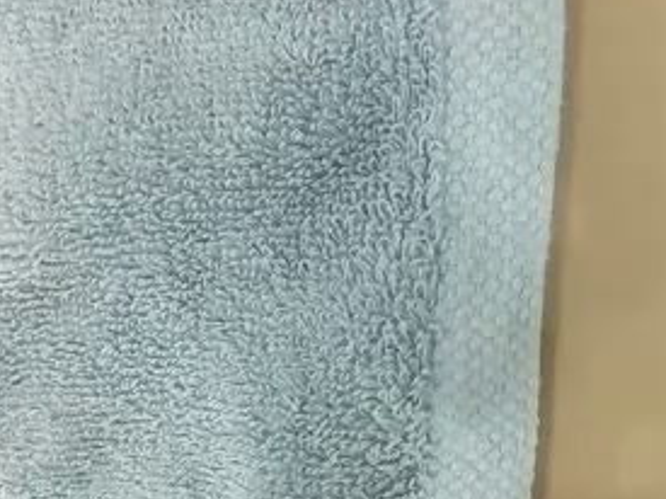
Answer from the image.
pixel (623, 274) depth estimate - 13 centimeters
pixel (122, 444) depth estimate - 15 centimeters
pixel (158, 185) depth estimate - 14 centimeters
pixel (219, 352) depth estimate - 14 centimeters
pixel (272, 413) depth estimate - 14 centimeters
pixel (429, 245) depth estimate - 13 centimeters
